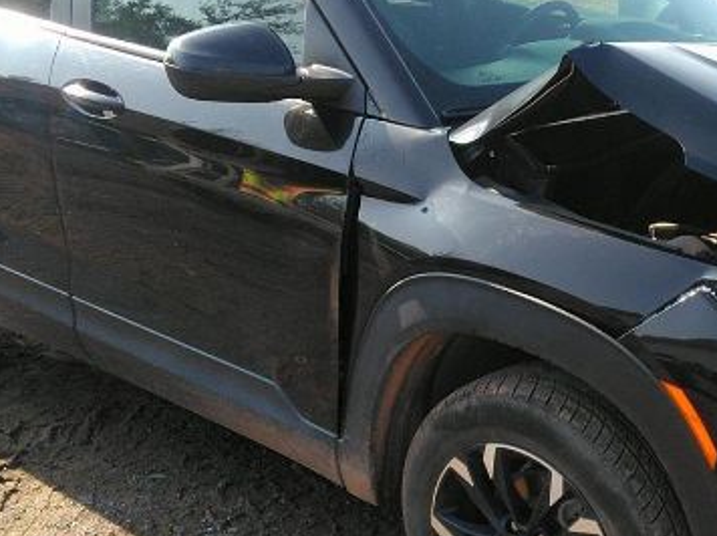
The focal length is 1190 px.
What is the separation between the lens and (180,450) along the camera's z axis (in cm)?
401

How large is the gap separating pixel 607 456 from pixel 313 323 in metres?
0.91

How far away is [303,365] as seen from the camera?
3049 millimetres

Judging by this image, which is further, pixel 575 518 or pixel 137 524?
pixel 137 524

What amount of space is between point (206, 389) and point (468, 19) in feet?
4.03

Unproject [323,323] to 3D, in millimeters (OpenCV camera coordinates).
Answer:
(-83, 137, 2966)

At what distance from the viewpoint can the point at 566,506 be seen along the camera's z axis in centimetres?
253

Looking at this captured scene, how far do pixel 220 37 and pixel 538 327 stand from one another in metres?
0.99

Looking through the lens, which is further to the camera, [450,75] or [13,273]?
[13,273]

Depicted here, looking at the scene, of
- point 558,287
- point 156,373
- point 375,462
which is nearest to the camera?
point 558,287

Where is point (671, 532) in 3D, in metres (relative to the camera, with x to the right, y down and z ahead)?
(0.63, 0.53, 2.33)

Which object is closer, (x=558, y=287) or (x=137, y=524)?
(x=558, y=287)

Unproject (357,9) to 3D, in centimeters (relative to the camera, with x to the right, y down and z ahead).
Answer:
(0, -63, 296)

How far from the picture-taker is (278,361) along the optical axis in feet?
10.2

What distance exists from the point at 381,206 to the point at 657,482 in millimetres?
915

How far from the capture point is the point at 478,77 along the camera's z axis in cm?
298

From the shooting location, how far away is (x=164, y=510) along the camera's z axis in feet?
12.0

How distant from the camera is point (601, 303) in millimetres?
2343

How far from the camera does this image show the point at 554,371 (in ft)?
8.32

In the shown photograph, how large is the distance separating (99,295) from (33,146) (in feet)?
1.58

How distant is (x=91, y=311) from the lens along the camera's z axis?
3.67m

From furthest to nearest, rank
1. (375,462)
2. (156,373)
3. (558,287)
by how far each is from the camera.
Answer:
(156,373), (375,462), (558,287)

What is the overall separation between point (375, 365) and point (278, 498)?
1.03m
